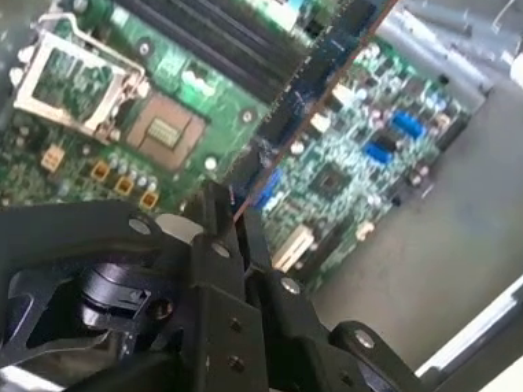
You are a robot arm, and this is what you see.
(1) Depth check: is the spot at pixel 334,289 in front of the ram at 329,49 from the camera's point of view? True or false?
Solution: false
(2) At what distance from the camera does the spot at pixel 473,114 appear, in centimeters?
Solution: 36.1 cm
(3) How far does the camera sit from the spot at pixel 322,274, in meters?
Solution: 0.399 m
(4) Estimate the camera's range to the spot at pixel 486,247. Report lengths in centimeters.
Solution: 29.5 cm
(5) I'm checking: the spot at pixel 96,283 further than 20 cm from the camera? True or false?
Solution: false
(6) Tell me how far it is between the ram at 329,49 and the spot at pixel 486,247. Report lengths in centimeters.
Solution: 18.8 cm
